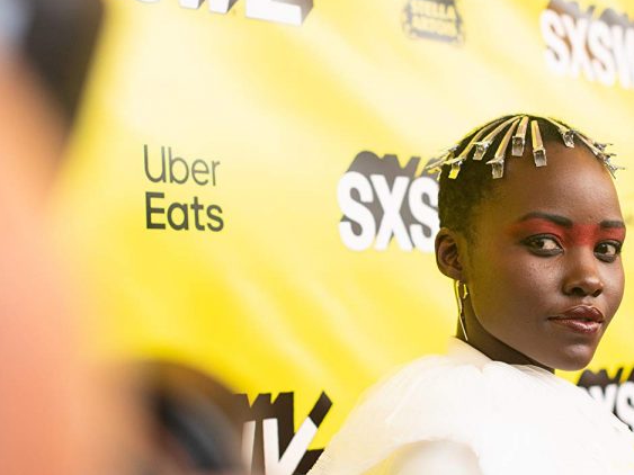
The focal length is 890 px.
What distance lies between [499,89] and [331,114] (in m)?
0.32

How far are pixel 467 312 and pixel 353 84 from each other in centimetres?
47

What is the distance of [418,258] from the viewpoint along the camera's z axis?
4.15 feet

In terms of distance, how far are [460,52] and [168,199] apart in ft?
1.72

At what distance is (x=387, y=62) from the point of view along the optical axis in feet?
4.14

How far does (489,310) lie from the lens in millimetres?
819

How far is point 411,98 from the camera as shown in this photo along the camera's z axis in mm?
1280

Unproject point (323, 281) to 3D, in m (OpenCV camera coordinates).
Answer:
(0.01, 0.06, 1.18)

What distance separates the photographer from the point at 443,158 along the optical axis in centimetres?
89

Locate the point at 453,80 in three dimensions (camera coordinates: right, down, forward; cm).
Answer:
(20, -23, 132)

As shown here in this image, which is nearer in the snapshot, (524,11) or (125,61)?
(125,61)

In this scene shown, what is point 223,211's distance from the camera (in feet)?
3.64

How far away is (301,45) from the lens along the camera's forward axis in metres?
1.18

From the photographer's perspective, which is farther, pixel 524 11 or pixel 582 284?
pixel 524 11

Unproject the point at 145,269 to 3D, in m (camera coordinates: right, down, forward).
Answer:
(-0.20, 0.04, 1.06)

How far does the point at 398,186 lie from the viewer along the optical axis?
1.26 m

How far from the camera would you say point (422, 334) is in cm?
126

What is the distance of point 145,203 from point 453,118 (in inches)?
19.5

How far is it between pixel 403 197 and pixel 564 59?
413 mm

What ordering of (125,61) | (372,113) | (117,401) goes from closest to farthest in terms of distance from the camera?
(117,401), (125,61), (372,113)

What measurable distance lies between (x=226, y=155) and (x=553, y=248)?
47 cm

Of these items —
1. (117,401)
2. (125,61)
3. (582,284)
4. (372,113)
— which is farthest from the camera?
(372,113)

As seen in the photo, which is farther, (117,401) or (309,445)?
(309,445)
